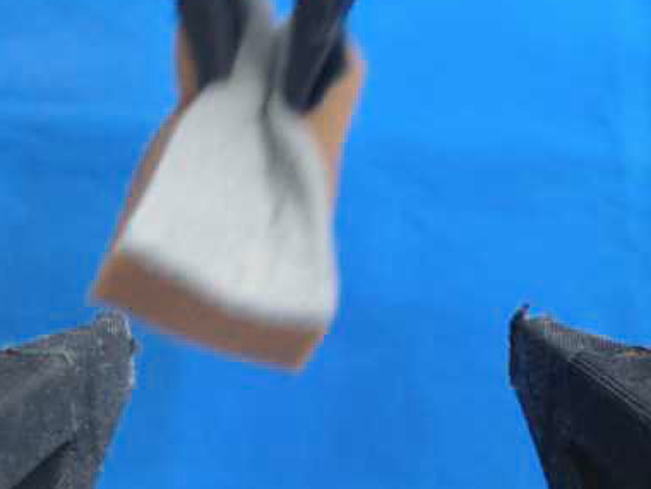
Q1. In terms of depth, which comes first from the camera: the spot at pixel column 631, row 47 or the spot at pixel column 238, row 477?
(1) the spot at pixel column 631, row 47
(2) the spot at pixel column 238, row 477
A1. 2

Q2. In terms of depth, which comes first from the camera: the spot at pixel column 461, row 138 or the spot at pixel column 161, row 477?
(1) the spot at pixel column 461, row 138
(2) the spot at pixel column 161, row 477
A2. 2

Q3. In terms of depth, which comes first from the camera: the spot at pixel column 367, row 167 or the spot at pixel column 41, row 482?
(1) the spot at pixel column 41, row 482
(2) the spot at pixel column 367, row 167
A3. 1

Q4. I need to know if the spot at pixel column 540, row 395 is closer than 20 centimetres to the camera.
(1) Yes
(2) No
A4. 1

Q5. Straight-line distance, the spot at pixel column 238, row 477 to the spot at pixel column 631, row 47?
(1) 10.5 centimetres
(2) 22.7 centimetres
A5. 2

